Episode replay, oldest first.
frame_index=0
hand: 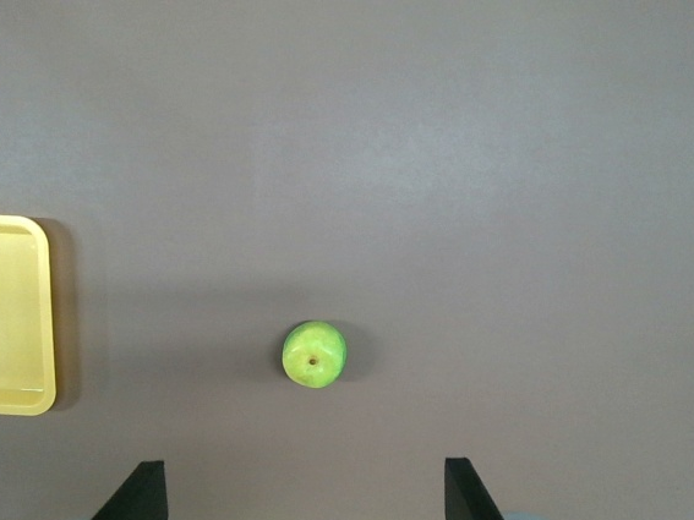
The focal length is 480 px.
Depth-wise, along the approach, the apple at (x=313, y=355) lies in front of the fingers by 398 millimetres.
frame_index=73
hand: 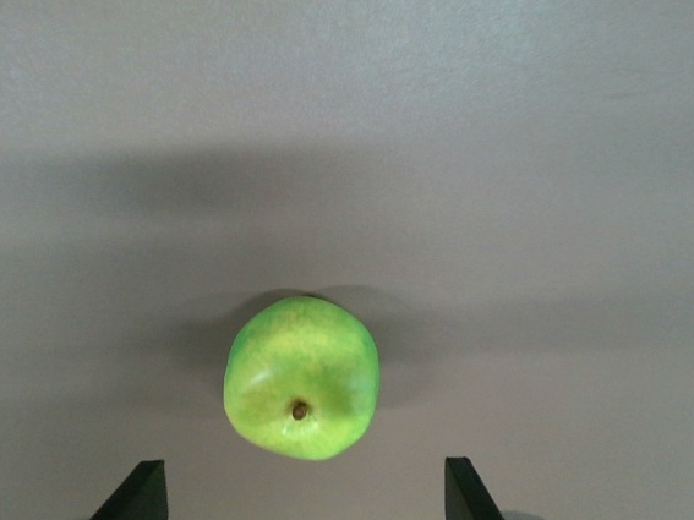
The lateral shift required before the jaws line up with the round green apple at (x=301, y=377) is 4 millimetres left.
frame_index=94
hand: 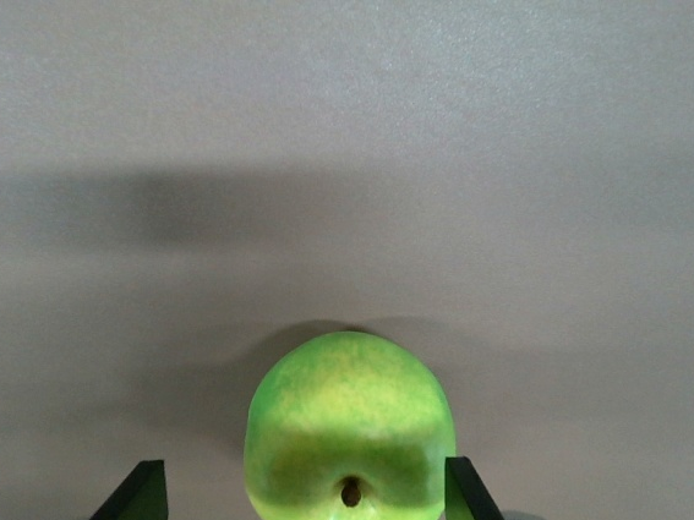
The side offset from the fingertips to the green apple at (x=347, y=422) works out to 14 millimetres right.
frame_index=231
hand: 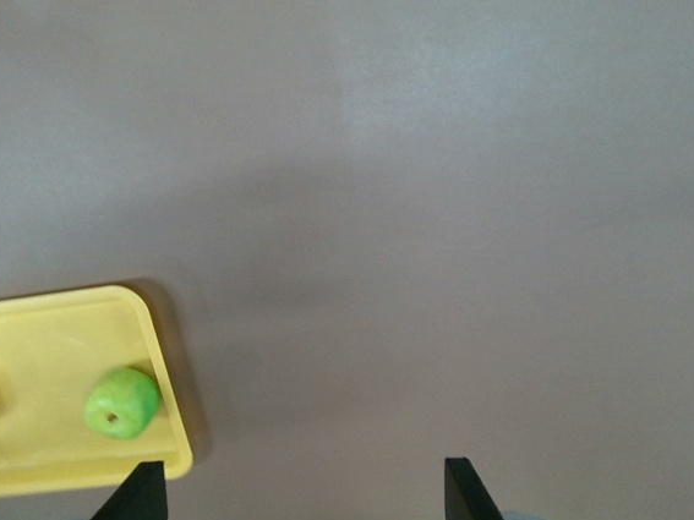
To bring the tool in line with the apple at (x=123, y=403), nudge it left.
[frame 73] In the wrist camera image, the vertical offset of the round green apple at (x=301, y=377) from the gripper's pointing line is 18 millimetres up.
